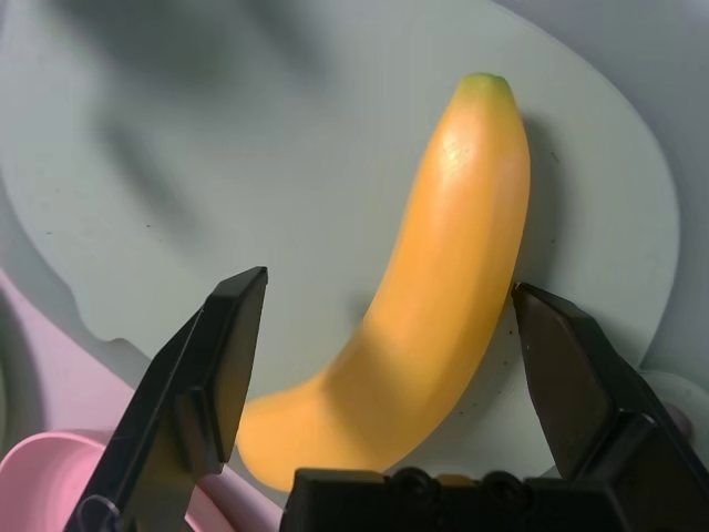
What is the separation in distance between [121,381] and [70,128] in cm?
11.8

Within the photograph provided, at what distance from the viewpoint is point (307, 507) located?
0.184ft

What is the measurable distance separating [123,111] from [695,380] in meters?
0.219

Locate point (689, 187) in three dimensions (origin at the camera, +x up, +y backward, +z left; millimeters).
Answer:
(20, -107, -83)

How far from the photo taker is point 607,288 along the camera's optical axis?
0.117 m

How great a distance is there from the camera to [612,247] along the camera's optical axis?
0.379 ft

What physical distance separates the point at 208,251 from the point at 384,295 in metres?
0.087

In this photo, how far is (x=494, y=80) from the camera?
0.331 feet

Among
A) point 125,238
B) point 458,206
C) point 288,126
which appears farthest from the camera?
point 125,238

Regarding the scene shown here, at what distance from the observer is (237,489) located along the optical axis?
18.2cm

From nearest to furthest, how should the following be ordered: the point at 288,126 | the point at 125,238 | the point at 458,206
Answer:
the point at 458,206, the point at 288,126, the point at 125,238

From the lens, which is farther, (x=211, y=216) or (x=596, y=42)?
(x=211, y=216)

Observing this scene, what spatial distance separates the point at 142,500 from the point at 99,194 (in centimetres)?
16.8

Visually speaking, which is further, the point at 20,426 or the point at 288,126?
the point at 20,426

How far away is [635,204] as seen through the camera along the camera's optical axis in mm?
112

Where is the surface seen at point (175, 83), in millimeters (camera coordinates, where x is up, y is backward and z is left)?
(72, -169, 70)

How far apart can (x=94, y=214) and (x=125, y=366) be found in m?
0.071

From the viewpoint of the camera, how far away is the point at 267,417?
138mm

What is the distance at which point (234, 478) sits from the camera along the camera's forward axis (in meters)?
0.182

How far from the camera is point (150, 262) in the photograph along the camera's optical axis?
18.6 centimetres

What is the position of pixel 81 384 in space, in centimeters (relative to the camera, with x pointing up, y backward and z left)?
(-5.7, -21.4, 13.5)

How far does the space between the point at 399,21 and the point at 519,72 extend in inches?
1.58
